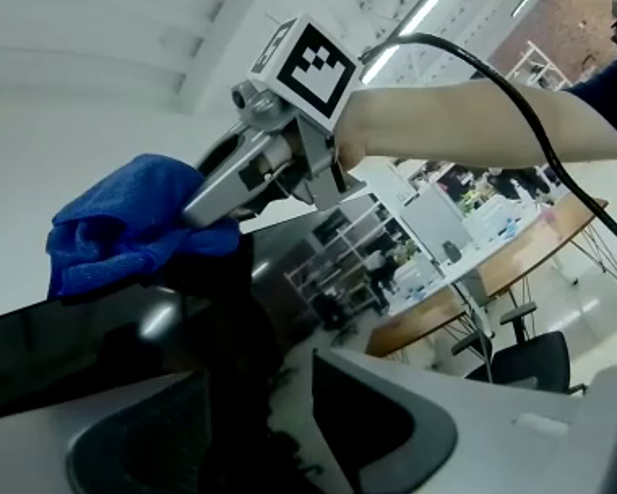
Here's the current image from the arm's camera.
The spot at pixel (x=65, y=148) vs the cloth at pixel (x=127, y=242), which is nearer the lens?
Should be the cloth at pixel (x=127, y=242).
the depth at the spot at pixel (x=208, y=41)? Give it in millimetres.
Around 986 mm.
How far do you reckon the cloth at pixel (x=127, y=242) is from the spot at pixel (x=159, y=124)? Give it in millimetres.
Around 1208 mm.
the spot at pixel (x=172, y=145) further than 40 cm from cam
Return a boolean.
true
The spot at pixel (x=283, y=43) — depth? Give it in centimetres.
Close to 13.8 cm.
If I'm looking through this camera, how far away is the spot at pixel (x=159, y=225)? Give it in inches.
Roughly 6.2 in from the viewpoint.
